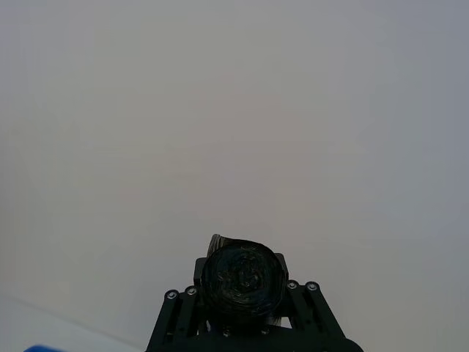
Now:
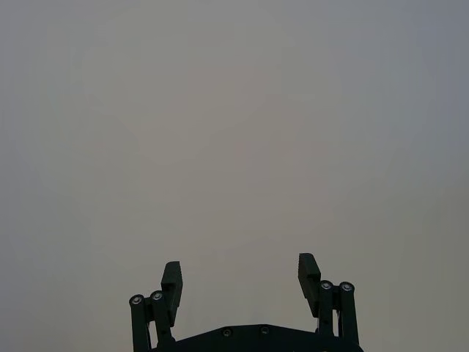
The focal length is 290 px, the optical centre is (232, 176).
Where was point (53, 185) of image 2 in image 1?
[241, 176]
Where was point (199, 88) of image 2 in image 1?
[389, 78]
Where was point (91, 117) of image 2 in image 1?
[275, 114]
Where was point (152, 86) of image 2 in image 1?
[335, 81]
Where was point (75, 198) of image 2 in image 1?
[259, 187]
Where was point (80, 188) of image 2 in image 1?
[263, 179]
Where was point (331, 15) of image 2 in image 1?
out of view
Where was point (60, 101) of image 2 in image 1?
[247, 101]
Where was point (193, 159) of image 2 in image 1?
[378, 155]
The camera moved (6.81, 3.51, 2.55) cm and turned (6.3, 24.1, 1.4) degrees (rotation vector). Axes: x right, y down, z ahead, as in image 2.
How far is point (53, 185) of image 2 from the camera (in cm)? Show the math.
In image 1: (241, 176)
Lens distortion: small
Without the rotation = (241, 176) rotated by (-6.3, -24.1, -1.4) degrees = (113, 211)
Shift in x = 113 - 53 = 60 px
Pixels from centre = 113 - 232 = -119 px
Depth = (focal length * move right - pixels from centre * move ahead) / shift = (290 * 6.81 - (-119) * 2.55) / 60 = (1974.9 - (-303.45)) / 60 = 2278.35 / 60 = 38.0 cm
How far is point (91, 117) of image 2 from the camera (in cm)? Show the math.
In image 1: (275, 114)
Lens distortion: small
Without the rotation = (275, 114) rotated by (-6.3, -24.1, -1.4) degrees = (150, 146)
Shift in x = 150 - 91 = 59 px
Pixels from centre = 150 - 232 = -82 px
Depth = (focal length * move right - pixels from centre * move ahead) / shift = (290 * 6.81 - (-82) * 2.55) / 59 = (1974.9 - (-209.1)) / 59 = 2184 / 59 = 37.0 cm
